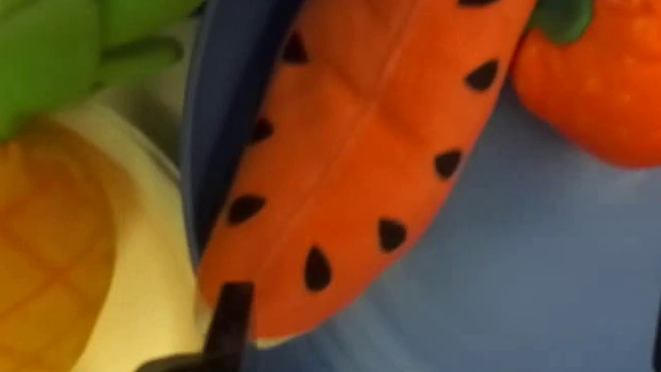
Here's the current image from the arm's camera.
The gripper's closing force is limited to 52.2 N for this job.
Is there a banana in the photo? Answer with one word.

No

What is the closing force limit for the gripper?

The gripper's closing force is limited to 52.2 N.

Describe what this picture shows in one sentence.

A toy watermelon slice with black seeds lies across a blue surface, with a toy pineapple on the left, part of a red-orange toy fruit at the upper right, and a dark gripper tip at the bottom.

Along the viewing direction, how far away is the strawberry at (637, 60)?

0.174 meters

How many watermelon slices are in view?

Just one

